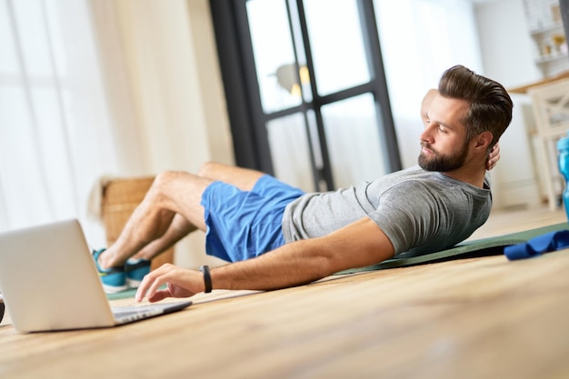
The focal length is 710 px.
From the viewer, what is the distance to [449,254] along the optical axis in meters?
1.82

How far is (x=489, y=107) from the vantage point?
6.00 ft

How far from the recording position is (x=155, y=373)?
0.85 meters

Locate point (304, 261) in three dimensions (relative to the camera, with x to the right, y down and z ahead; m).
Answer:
(0.05, 0.17, 1.68)

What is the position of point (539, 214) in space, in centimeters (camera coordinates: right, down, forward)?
(132, 13, 370)

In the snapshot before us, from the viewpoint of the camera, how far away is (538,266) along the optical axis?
4.38ft

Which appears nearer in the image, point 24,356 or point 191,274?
point 24,356

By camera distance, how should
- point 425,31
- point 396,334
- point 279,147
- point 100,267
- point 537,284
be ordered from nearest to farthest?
point 396,334, point 537,284, point 100,267, point 279,147, point 425,31

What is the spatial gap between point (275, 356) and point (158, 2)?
4118 millimetres

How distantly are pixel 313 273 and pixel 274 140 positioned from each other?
3.06 m

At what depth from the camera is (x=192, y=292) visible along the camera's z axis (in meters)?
1.61

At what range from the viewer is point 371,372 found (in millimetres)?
687

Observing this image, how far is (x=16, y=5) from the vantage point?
3.98m

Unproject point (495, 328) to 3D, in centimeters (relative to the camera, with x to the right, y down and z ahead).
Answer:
(24, 16, 81)

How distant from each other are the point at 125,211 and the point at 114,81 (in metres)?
1.06

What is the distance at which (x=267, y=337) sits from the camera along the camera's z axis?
39.4 inches

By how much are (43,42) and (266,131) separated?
1.49 m

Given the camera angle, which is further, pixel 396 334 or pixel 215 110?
pixel 215 110

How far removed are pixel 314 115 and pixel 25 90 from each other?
67.5 inches

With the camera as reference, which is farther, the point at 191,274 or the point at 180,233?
the point at 180,233

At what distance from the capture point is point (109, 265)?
2.88 metres

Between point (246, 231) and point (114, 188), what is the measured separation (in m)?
1.76

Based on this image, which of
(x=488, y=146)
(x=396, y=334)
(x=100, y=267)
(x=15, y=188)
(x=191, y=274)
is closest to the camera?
(x=396, y=334)
